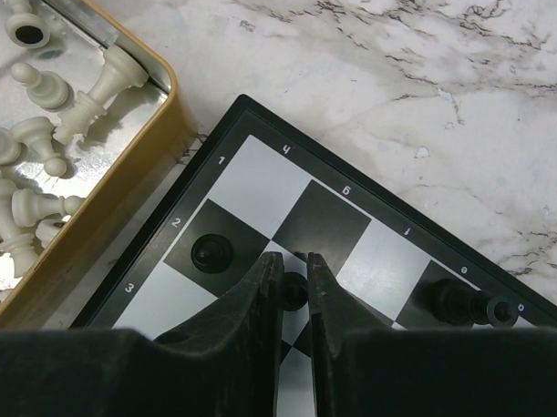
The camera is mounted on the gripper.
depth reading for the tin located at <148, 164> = 15.8 cm
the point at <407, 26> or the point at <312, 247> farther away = The point at <407, 26>
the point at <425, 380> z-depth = 3.1 cm
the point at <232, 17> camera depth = 19.5 cm
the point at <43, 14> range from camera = 18.4 cm
